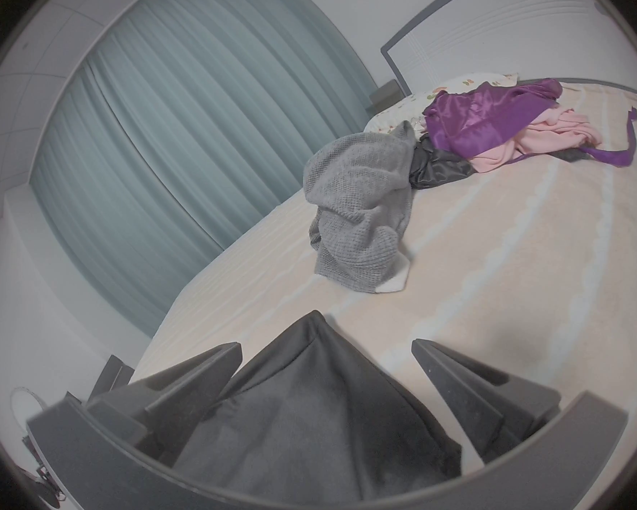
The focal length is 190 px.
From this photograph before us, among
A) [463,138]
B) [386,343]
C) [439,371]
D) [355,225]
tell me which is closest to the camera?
[439,371]

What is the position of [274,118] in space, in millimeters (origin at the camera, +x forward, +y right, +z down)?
(1071, -304, -917)

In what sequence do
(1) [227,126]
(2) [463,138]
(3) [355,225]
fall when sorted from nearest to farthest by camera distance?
(3) [355,225] → (2) [463,138] → (1) [227,126]

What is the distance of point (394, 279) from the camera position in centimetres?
16.1

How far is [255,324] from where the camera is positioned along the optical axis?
257 millimetres

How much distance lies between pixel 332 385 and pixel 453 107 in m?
0.364

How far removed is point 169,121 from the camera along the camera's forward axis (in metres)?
0.911

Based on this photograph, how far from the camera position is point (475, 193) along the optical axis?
0.576 ft

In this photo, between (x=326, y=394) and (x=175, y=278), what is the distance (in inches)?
73.53

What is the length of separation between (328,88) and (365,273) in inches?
58.93

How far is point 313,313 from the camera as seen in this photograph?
17.2 cm

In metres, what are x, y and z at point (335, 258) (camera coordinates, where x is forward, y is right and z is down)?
(0.169, 0.016, 0.003)

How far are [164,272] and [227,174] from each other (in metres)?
1.069

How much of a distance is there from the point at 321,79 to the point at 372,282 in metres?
1.518

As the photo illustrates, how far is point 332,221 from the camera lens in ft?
0.621

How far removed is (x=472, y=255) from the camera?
13.2cm

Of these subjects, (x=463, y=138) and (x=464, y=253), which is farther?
(x=463, y=138)

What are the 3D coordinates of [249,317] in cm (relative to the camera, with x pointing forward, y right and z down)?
(28.3, -11.1, 10.0)

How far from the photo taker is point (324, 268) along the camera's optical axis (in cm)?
19.9

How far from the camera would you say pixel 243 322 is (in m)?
0.281

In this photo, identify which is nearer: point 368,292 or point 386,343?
point 386,343

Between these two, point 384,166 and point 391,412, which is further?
point 384,166

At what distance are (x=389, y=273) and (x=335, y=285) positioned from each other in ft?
0.239
